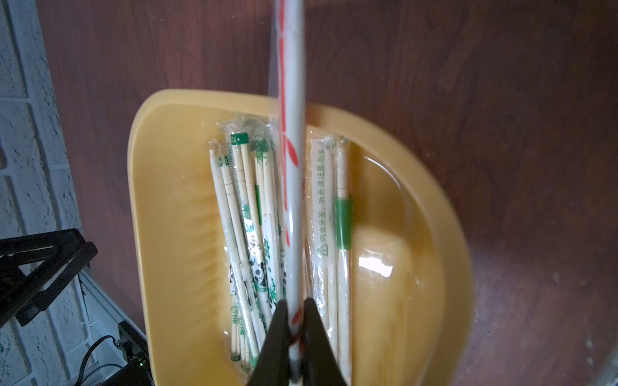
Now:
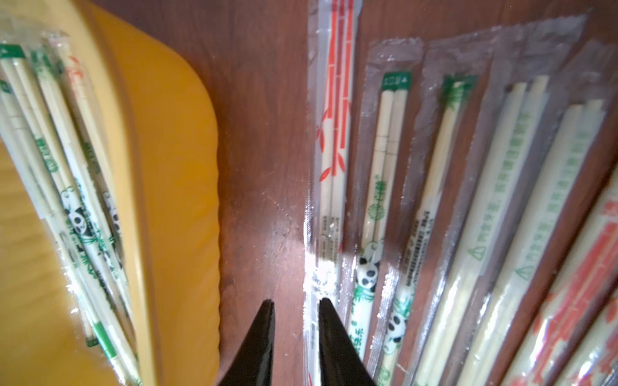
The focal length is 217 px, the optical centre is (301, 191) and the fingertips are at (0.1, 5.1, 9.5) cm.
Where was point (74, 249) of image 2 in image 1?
[252, 295]
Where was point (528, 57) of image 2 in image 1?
out of view
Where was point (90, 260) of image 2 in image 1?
[260, 306]
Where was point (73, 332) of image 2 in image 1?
[222, 344]
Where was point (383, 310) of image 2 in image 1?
out of view
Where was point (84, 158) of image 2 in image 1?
[275, 226]
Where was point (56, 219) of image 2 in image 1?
[243, 269]
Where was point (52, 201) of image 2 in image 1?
[242, 253]
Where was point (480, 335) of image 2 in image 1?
out of view
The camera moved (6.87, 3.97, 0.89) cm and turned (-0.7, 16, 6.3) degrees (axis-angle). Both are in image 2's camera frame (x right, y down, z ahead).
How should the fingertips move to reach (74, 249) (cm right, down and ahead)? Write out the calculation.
Match in image 1: (252, 295)
Lens distortion: small
With the camera's turn undone = (252, 295) rotated by (0.7, -16, -6.3) degrees = (196, 311)
Parallax in x = 196 - 74 = 122 px
Pixels from centre = 196 - 301 = -105 px
Depth = (focal length * move right - pixels from centre * move ahead) / parallax = (217 * 6.87 - (-105) * 0.89) / 122 = (1490.79 - (-93.45)) / 122 = 1584.24 / 122 = 13.0 cm
Right of the camera: about -13.7 cm
Down from the camera: about 3.3 cm
Offset = (right, down, depth) - fingertips = (-13.7, 3.3, 13.0) - (0.1, 5.1, 9.5) = (-13.8, -1.8, 3.5) cm
Between the fingers? no
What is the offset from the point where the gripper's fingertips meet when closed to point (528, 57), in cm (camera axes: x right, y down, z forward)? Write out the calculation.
Match in image 1: out of view, so can't triangulate
Depth by eye: about 8.2 cm
Right of the camera: about 8.6 cm
Down from the camera: about -4.7 cm
Offset = (right, down, depth) - fingertips = (8.6, -4.7, 8.2) - (0.1, 5.1, 9.5) = (8.5, -9.8, -1.3) cm
Between the fingers? no
